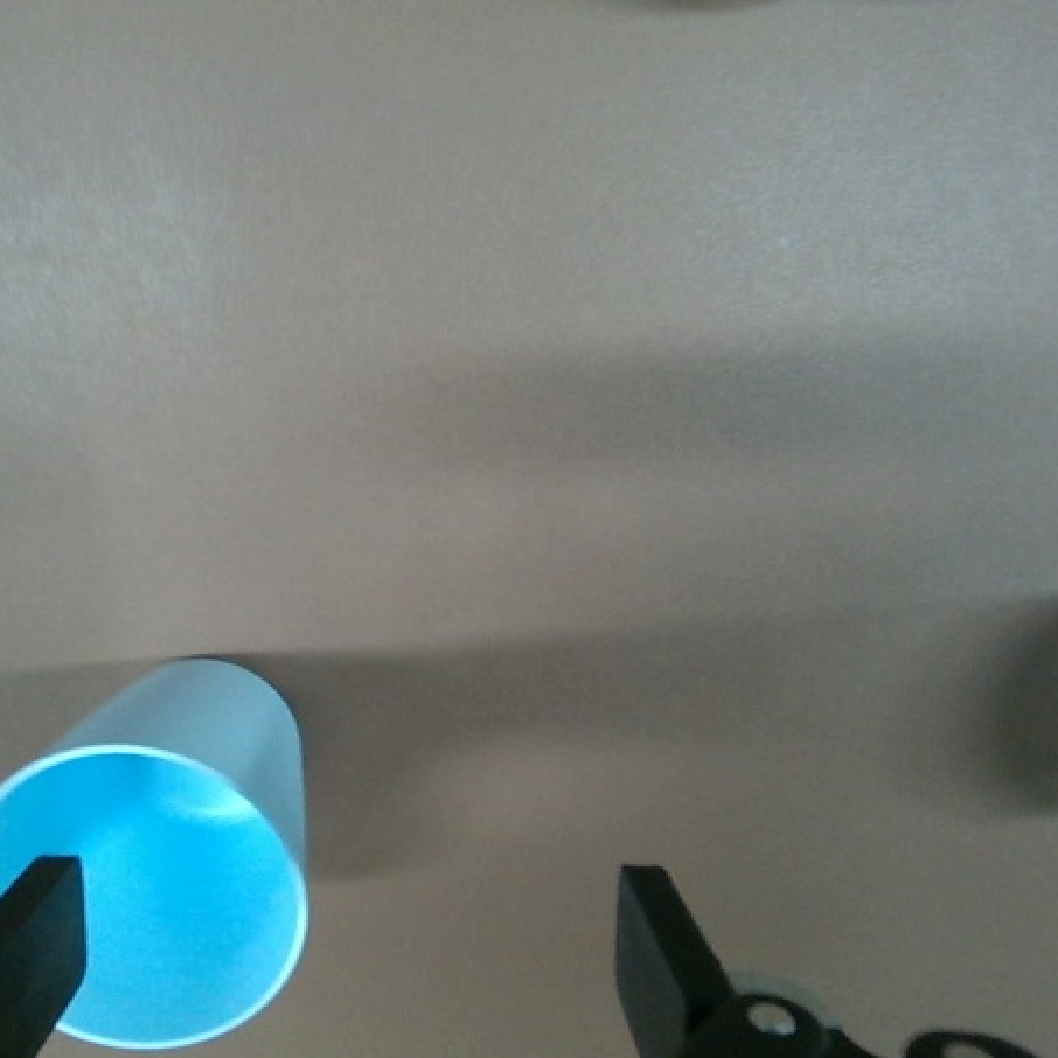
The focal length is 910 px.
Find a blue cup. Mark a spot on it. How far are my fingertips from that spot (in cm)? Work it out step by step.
Where the fingertips would meet: at (352, 912), depth ≈ 16.4 cm
Blue cup: at (145, 855), depth ≈ 26.1 cm
Ahead = object depth - fingertip depth = 26.1 - 16.4 = 9.7 cm
Right of the fingertips ≈ -6.6 cm
Down from the fingertips ≈ 2.0 cm
Distance = √(ahead² + right² + down²) = √(9.7² + (-6.6)² + 2.0²) = 11.9 cm
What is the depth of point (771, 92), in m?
0.238
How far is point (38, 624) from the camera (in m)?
0.267
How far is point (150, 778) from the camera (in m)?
0.278
